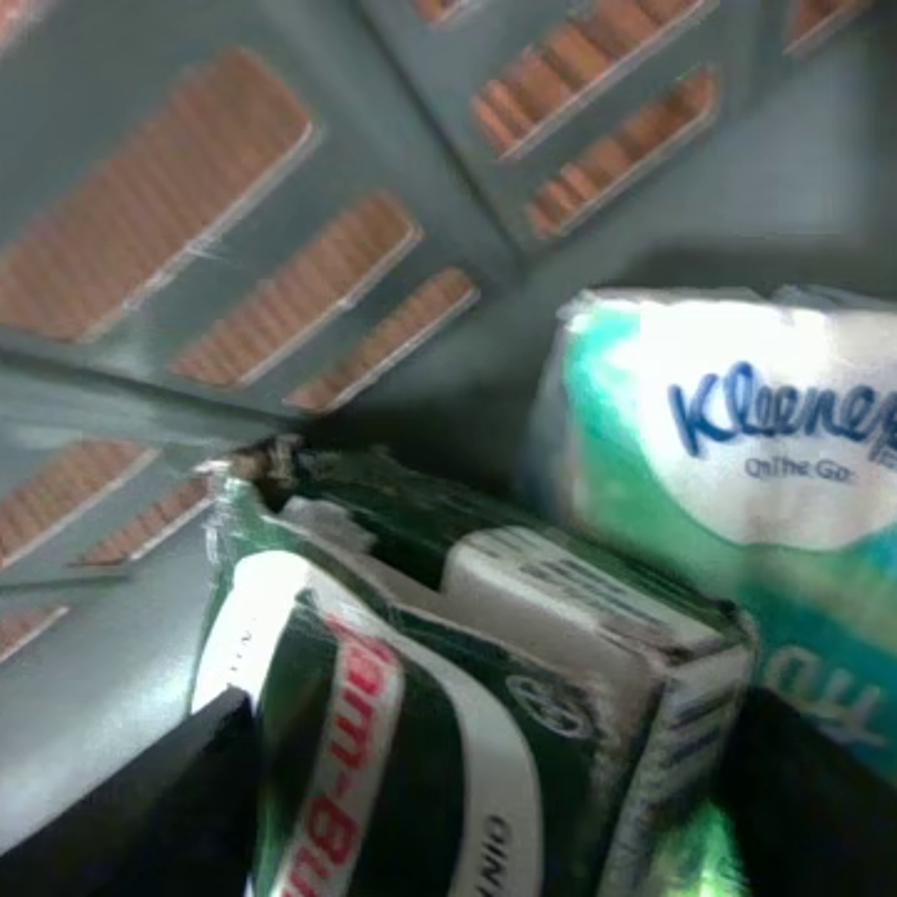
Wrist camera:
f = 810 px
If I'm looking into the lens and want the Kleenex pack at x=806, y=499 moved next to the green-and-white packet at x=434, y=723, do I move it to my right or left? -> Right.
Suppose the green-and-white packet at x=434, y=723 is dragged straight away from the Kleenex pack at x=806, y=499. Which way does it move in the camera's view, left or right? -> Left.
